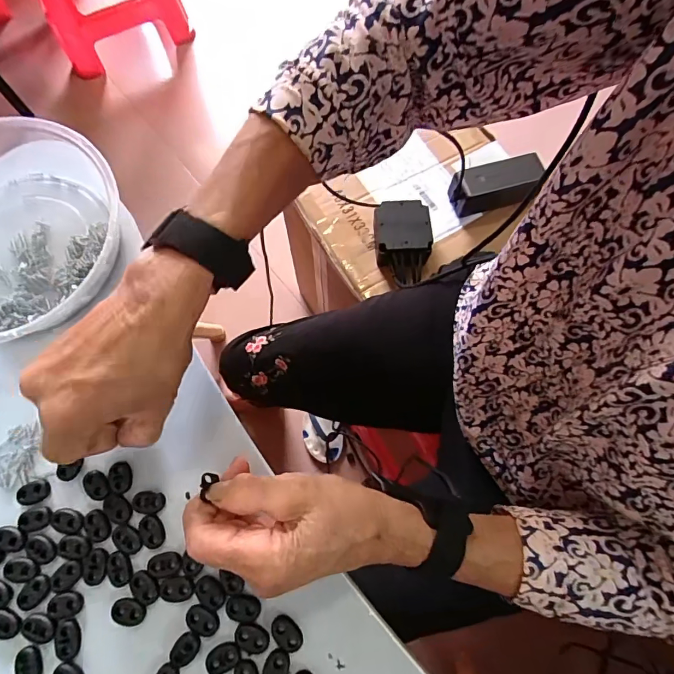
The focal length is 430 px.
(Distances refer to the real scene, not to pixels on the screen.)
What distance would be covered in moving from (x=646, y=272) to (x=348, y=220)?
1.510 feet

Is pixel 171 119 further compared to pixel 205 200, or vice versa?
pixel 171 119

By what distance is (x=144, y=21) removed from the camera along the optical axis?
1.414 m

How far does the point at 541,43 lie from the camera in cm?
23.3

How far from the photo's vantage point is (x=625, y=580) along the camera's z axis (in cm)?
27.1

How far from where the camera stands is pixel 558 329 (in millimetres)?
306

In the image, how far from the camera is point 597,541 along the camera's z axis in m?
0.288

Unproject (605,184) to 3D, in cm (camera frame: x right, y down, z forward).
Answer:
(15.6, -8.9, 25.0)

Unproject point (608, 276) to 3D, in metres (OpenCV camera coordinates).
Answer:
(0.158, -0.035, 0.250)

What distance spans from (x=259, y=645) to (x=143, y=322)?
21.3cm

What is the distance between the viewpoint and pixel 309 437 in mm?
982

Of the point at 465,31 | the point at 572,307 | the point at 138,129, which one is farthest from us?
the point at 138,129

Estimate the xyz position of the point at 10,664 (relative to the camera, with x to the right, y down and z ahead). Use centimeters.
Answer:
(-20.7, 20.7, 27.2)

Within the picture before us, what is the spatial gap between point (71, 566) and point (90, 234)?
0.248 meters

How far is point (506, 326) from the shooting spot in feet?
1.160

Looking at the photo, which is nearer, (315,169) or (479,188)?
(315,169)

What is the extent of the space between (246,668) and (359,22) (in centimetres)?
39.5

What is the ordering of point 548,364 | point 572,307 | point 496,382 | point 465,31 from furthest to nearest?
1. point 496,382
2. point 548,364
3. point 572,307
4. point 465,31

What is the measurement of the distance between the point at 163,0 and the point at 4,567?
5.489 ft

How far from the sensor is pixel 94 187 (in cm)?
37.5

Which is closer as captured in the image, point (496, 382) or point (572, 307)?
point (572, 307)

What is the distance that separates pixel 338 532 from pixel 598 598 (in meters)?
0.175

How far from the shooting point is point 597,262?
0.899 feet
